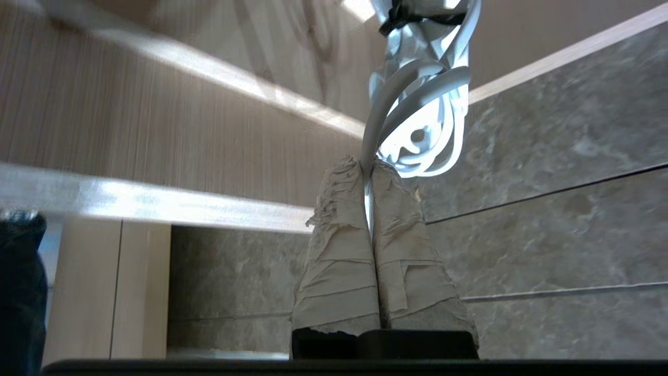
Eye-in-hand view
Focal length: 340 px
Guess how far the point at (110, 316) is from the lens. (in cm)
around 71.7 cm
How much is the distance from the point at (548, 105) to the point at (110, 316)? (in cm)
around 86.7 cm
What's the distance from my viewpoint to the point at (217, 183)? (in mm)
around 193 mm
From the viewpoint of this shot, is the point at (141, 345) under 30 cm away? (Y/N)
N
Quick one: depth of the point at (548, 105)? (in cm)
around 32.2 cm
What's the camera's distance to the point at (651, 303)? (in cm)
around 25.3 cm
